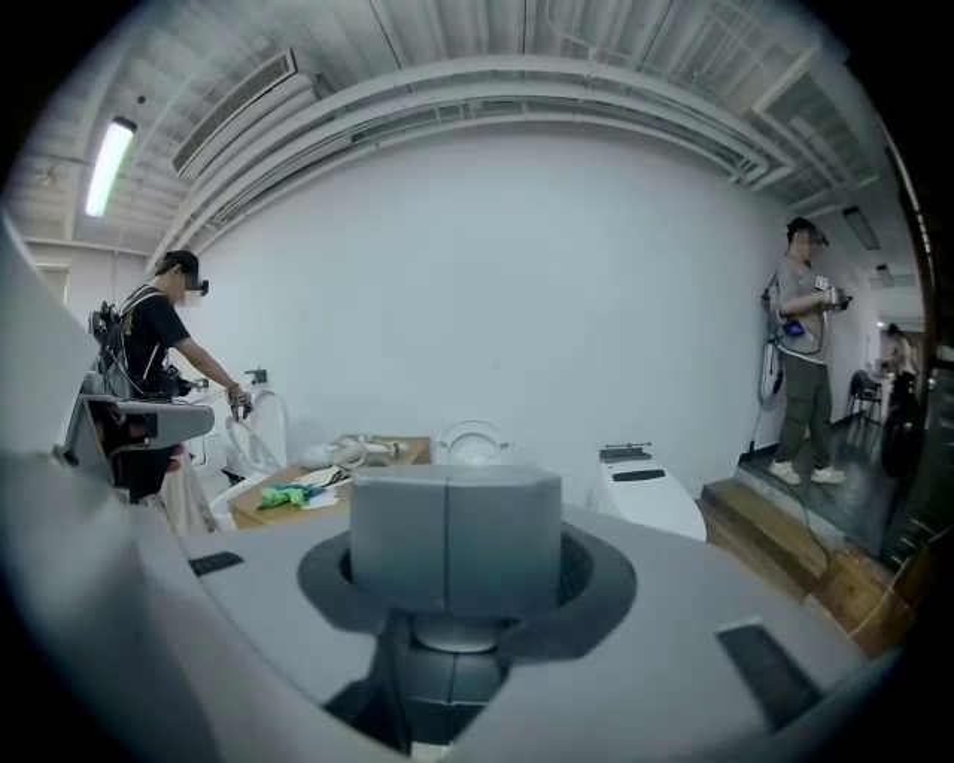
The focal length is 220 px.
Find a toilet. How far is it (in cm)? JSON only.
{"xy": [474, 441], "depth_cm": 97.4}
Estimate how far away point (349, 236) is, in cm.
113.0
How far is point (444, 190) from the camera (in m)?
1.039
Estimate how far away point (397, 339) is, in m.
1.176
